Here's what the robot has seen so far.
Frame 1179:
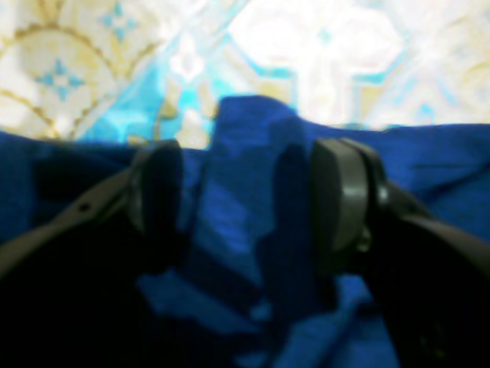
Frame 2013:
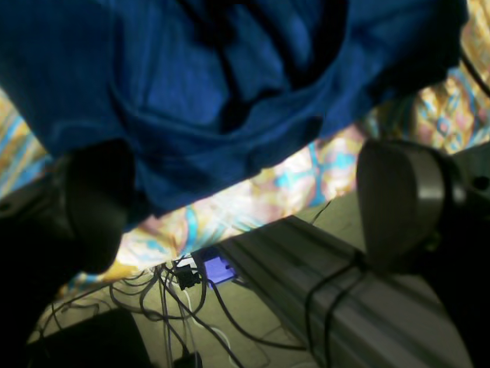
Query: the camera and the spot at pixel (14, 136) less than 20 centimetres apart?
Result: Yes
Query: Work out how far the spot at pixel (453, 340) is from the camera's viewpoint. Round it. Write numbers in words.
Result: Fifteen centimetres
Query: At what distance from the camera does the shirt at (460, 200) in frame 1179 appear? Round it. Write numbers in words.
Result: Fifteen centimetres
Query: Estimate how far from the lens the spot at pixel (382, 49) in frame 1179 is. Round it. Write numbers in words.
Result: Fifteen centimetres
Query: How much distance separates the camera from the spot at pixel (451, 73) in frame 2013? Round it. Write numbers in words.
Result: Twenty-three centimetres
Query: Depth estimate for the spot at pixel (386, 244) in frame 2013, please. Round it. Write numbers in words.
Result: Eight centimetres
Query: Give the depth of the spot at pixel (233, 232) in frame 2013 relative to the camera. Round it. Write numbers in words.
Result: Eighteen centimetres
